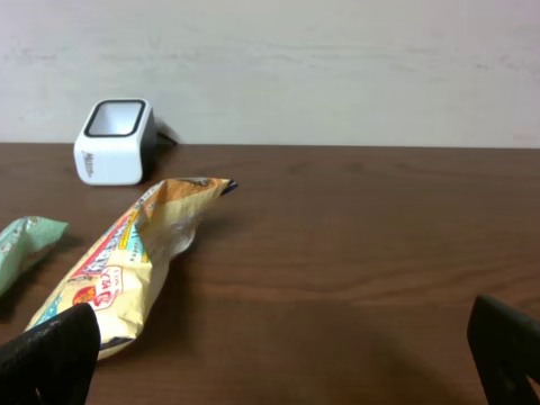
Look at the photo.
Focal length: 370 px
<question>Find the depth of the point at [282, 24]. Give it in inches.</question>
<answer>approximately 20.0 inches</answer>
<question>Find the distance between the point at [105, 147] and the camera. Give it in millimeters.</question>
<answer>approximately 468 millimeters</answer>
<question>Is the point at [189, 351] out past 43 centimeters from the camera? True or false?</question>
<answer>false</answer>
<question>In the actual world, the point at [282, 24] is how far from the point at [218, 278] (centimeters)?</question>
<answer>approximately 36.5 centimeters</answer>
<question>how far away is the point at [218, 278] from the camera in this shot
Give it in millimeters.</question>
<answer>approximately 349 millimeters</answer>
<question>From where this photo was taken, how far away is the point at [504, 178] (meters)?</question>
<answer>approximately 0.513 meters</answer>
